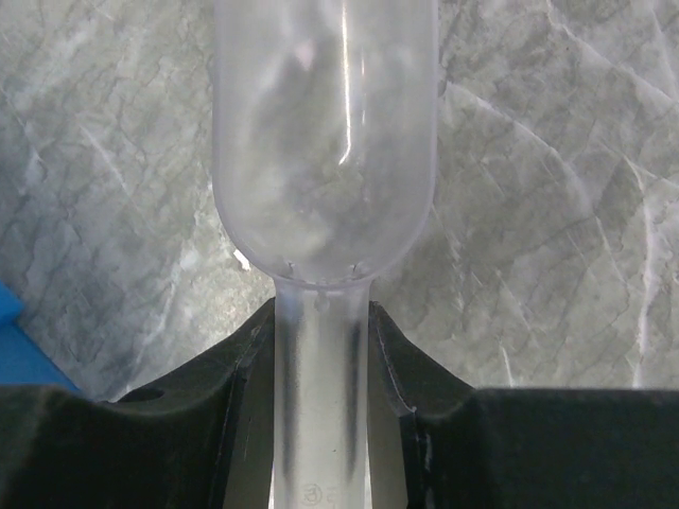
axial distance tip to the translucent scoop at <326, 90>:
0.034 m.
